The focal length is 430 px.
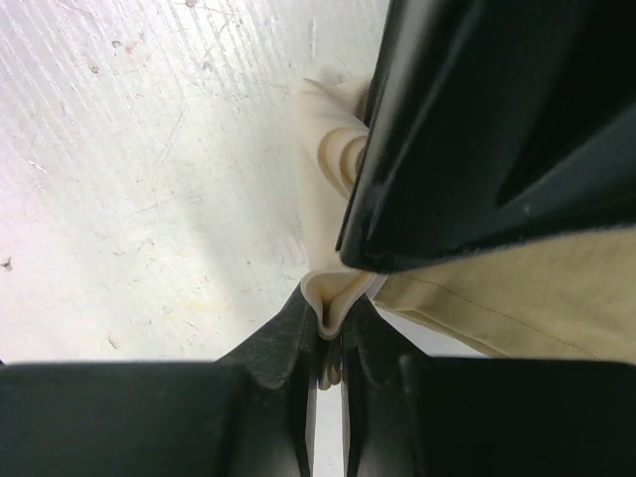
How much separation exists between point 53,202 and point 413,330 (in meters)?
0.142

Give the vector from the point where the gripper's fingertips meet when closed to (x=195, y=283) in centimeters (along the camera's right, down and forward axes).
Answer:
(-5.1, -0.1, 1.9)

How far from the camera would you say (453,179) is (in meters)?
0.064

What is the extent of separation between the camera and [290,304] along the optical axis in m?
0.117

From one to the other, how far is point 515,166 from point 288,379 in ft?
0.152

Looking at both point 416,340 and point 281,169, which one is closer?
point 281,169

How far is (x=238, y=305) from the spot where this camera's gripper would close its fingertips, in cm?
4.2

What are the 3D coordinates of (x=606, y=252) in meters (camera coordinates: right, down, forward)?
(0.098, 0.005, 0.141)

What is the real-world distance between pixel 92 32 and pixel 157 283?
0.088m

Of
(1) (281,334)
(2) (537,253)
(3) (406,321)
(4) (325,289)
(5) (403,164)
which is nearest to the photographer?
(5) (403,164)

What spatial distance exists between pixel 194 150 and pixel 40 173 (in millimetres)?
56

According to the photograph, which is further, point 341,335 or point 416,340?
point 416,340

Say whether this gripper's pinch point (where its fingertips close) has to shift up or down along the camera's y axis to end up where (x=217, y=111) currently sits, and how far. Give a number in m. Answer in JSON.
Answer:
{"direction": "up", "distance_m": 0.058}

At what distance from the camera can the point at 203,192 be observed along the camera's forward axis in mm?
149

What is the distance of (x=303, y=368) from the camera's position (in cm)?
8.1

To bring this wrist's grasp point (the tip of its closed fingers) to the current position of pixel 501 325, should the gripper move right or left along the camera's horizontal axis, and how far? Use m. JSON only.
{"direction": "right", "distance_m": 0.066}

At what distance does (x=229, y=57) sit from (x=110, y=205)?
68 mm

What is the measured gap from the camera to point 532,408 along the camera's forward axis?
31 millimetres

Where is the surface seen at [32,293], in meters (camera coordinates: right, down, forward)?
(-0.115, 0.022, 0.178)

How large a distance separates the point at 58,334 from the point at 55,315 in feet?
0.034

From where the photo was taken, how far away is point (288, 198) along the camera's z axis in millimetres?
147

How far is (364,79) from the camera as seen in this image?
0.127 meters

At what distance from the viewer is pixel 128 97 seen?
0.136m

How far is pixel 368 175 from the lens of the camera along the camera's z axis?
0.070m

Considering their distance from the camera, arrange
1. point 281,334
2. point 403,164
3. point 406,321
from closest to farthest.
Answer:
1. point 403,164
2. point 281,334
3. point 406,321

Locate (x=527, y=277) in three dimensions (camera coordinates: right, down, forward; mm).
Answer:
(73, 14, 147)

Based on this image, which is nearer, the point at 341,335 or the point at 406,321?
the point at 341,335
